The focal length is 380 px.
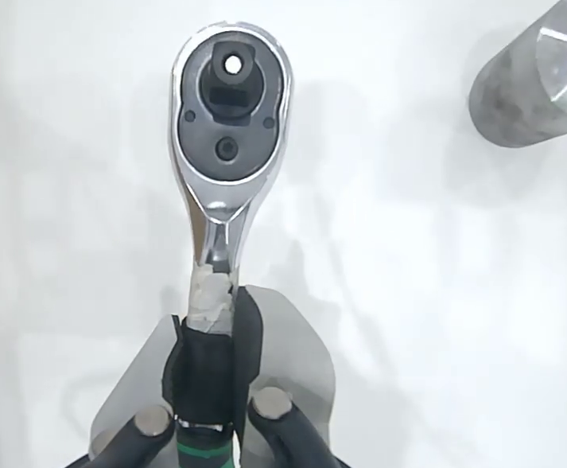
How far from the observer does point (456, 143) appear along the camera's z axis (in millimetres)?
179

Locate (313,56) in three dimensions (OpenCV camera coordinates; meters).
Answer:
(0.012, -0.075, 0.180)

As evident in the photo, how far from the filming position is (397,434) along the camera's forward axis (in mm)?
190

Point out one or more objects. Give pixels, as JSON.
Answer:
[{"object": "green-and-black handle", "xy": [230, 94]}]

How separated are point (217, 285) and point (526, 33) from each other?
0.130m

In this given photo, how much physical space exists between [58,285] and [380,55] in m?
0.196

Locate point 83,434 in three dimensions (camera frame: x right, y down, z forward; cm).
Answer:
(-12.1, 12.3, 20.2)

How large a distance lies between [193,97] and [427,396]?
17.3 cm

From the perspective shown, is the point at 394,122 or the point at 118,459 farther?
the point at 394,122

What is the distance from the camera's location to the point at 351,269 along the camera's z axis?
18.6 cm

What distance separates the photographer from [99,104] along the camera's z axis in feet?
0.616

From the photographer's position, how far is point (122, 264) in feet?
0.636

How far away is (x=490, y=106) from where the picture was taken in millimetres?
164

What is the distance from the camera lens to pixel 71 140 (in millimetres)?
190

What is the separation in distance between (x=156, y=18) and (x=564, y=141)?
185 millimetres

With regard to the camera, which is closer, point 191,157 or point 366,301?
point 191,157

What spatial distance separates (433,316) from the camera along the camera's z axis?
185mm

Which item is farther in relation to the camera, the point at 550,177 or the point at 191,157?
the point at 550,177
